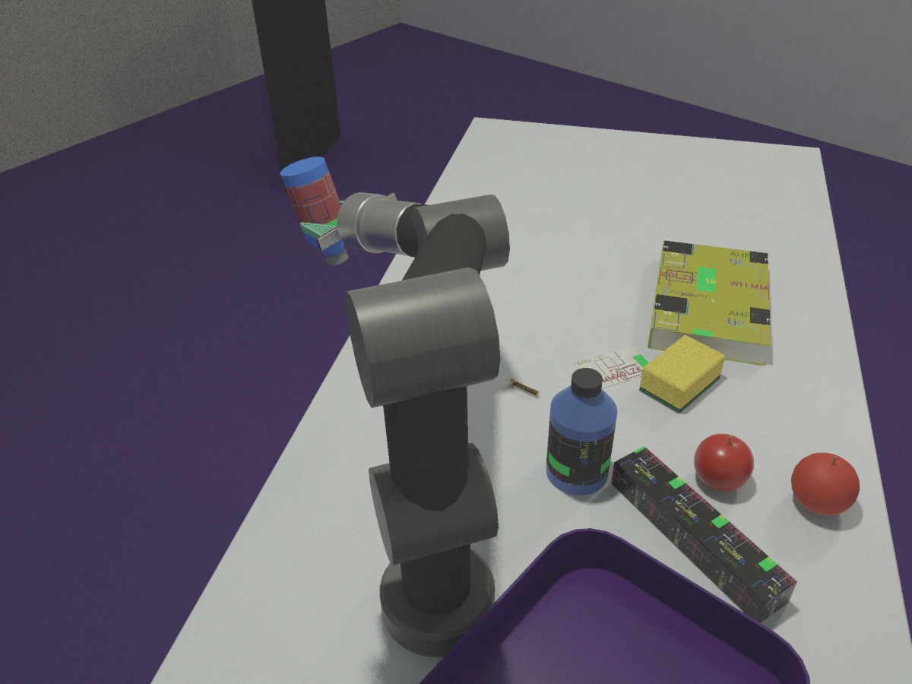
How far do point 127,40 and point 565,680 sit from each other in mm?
3770

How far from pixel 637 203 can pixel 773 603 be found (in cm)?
74.9

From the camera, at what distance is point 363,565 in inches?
31.06

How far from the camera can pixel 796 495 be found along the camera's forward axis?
2.676ft

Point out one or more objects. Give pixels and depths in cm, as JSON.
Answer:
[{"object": "sponge", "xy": [682, 373], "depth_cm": 93.9}, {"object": "bottle", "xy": [581, 435], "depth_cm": 79.4}]

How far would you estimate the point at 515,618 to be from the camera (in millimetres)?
738

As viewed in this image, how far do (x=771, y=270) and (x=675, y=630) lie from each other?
618 millimetres

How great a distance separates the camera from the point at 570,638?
721mm

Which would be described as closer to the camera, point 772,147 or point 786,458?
point 786,458

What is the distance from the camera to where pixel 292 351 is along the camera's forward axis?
2526 millimetres

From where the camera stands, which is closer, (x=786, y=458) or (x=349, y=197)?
(x=786, y=458)

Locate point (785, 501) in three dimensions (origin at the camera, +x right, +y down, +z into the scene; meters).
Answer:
(0.340, 0.165, 0.839)

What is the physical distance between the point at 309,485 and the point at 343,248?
1.153 ft

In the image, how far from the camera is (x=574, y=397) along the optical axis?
0.795 meters

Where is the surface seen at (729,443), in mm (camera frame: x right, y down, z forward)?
(279, 103, 826)

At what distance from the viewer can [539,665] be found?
0.702 metres

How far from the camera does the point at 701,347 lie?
97.4 centimetres

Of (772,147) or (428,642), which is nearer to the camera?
(428,642)
